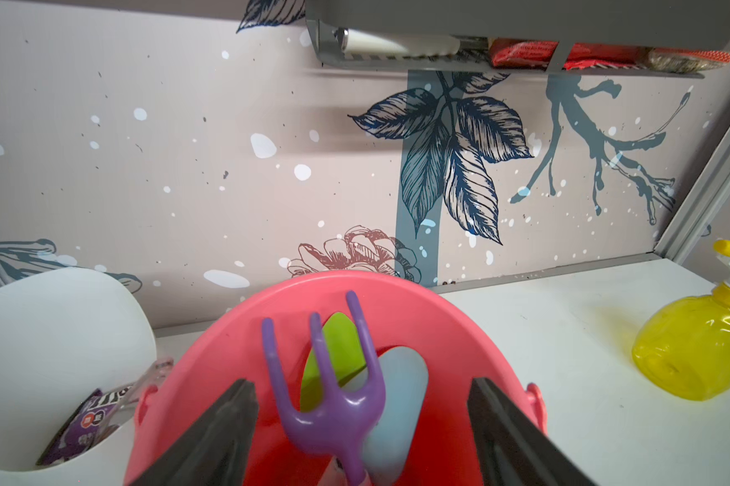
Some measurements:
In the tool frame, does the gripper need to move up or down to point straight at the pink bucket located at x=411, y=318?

Move the gripper down.

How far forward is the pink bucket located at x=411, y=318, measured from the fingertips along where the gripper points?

11.6 cm ahead.

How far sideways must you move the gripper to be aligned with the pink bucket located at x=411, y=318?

4.0 cm to the right, roughly.

